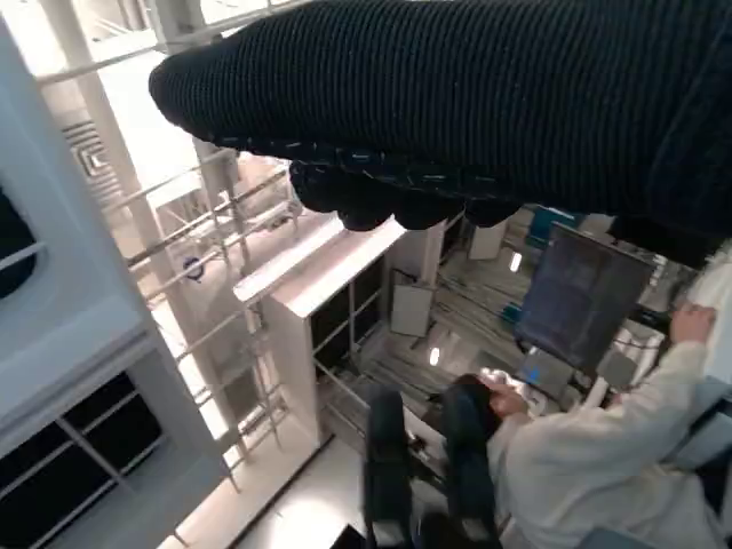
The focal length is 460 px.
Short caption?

Tilted indoor view with a black glove

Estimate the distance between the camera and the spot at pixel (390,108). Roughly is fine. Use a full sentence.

In camera coordinates, the spot at pixel (390,108) has a depth of 6 centimeters.

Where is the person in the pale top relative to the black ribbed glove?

The person in the pale top is below the black ribbed glove in the picture.

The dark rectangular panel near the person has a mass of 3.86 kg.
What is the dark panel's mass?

3.86 kg

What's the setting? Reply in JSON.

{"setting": "indoors"}

